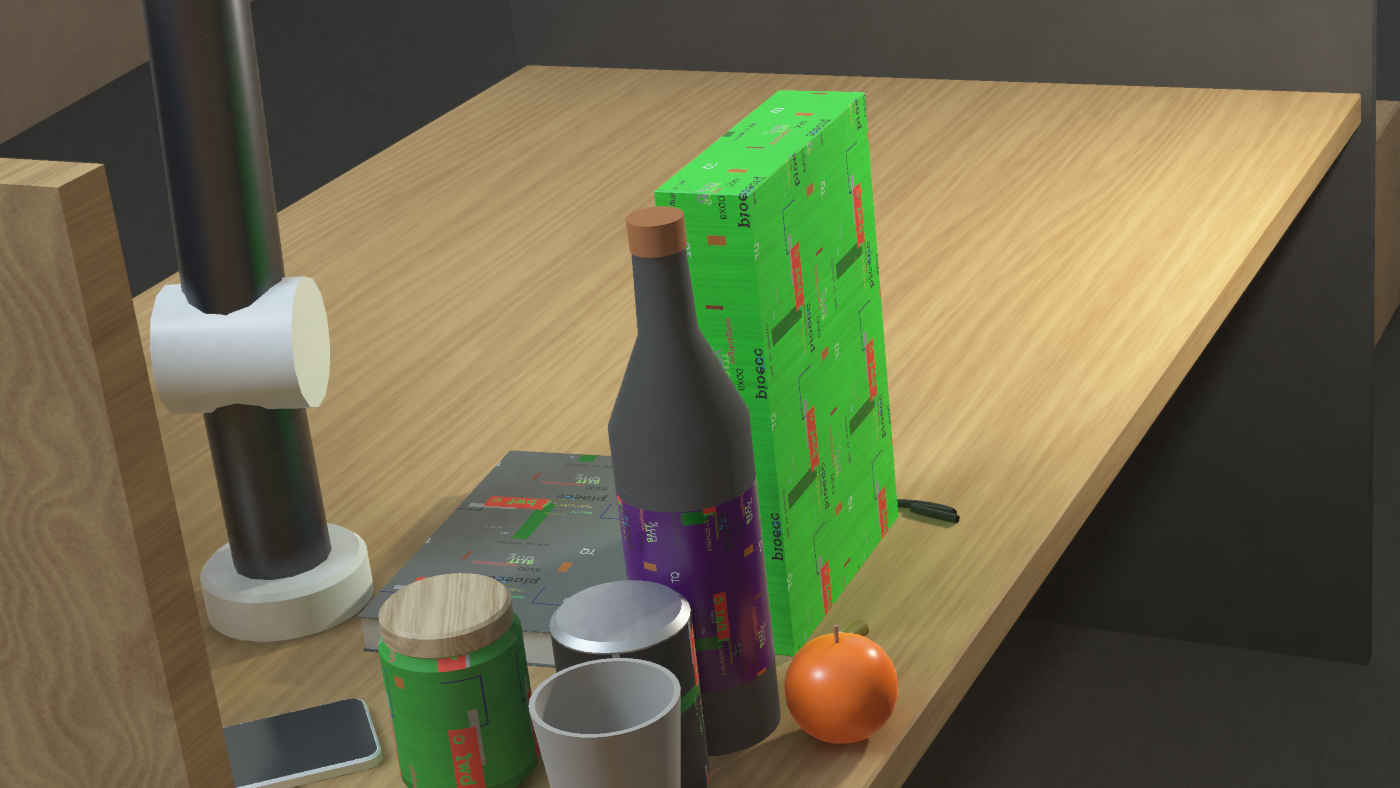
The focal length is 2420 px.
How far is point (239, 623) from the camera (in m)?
1.50
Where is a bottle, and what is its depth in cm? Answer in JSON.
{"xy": [693, 488], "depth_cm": 126.5}
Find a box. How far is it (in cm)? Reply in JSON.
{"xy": [798, 335], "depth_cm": 138.7}
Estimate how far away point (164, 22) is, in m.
1.40
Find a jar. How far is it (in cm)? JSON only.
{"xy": [457, 684], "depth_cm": 127.6}
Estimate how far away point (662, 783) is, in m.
1.18
